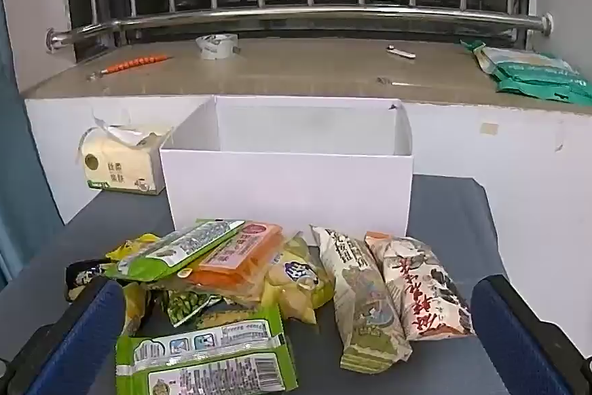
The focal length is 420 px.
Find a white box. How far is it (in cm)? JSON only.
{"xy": [292, 161], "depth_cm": 44.2}
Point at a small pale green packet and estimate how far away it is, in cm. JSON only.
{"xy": [231, 361], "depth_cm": 30.2}
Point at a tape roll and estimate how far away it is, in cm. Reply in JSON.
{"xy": [212, 45], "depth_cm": 89.7}
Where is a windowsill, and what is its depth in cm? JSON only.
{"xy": [269, 66], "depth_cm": 82.5}
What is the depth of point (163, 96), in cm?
67.1
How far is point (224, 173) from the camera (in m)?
0.46
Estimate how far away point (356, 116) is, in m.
0.62
